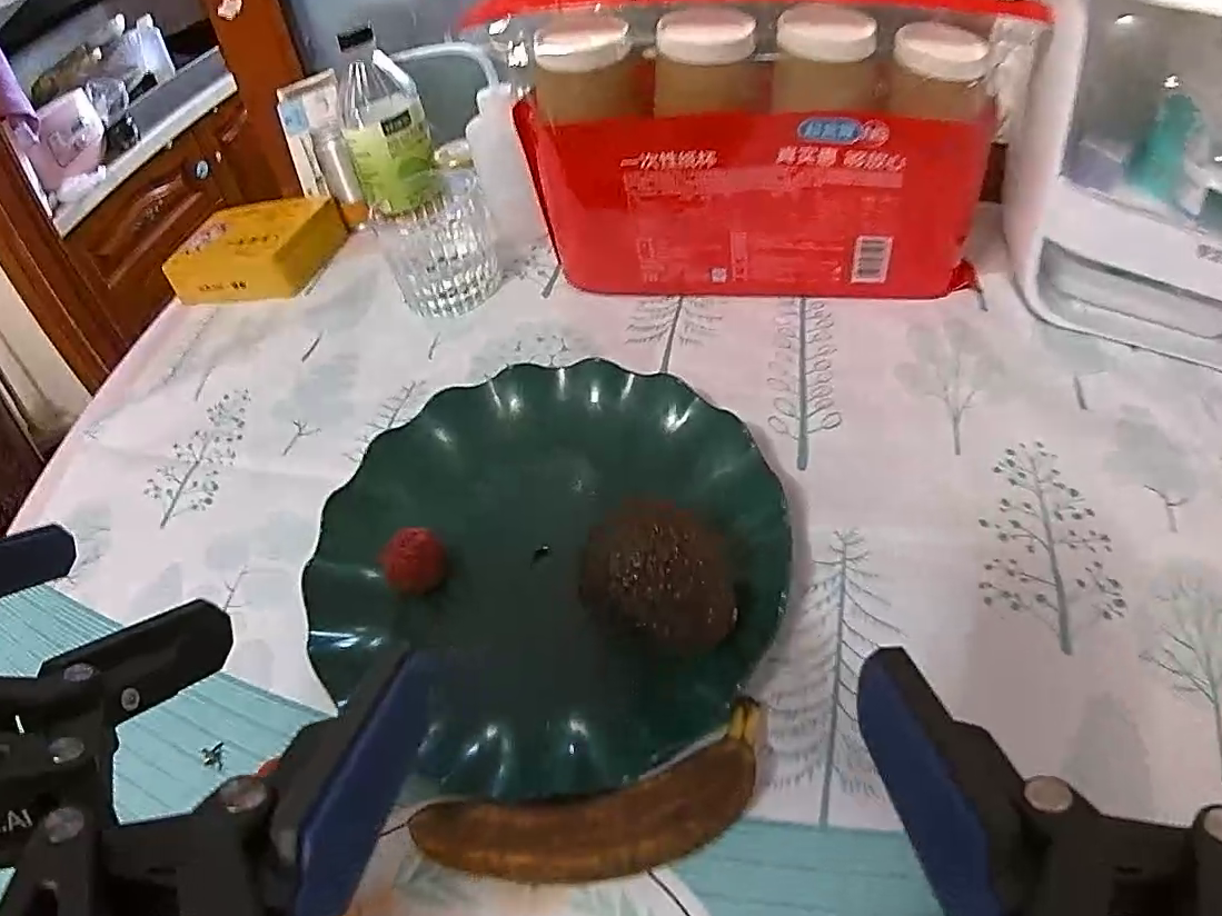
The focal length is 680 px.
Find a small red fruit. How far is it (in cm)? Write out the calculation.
Position in the image: (415, 563)
Edge pixels: (400, 530), (427, 591)
Size in pixels = √((427 − 400)² + (591 − 530)²) = 67 px
Real size ≈ 3.3 cm
Depth = focal length × real size ÷ size in pixels = 680 × 3.3 ÷ 67 = 33.5 cm
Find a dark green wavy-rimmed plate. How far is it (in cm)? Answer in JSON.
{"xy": [550, 704], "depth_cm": 28.5}
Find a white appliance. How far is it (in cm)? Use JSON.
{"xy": [1138, 197], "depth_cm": 30.2}
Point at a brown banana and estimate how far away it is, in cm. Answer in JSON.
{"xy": [649, 824], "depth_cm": 22.4}
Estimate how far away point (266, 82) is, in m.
0.543
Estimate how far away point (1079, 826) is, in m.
0.064
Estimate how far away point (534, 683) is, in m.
0.292
